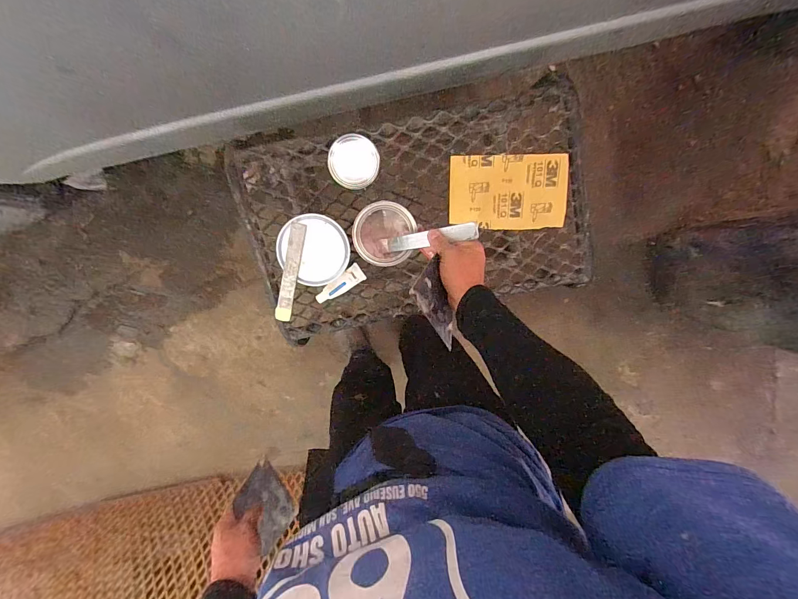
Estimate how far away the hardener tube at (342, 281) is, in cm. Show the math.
Opposite edges: (316, 300), (361, 269)
Physical size ≈ 11.0 cm
Size in the image = sqrt((361 - 316)^2 + (300 - 269)^2) = 55 px
Focal length ≈ 350 px
Distance from the camera = focal length * physical size / size in the image = 350 * 11.0 / 55 = 70.0 cm
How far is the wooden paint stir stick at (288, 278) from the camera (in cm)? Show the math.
Opposite edges: (299, 222), (282, 322)
Physical size ≈ 17.8 cm
Size in the image = sqrt((299 - 282)^2 + (322 - 222)^2) = 101 px
Distance from the camera = focal length * physical size / size in the image = 350 * 17.8 / 101 = 61.7 cm
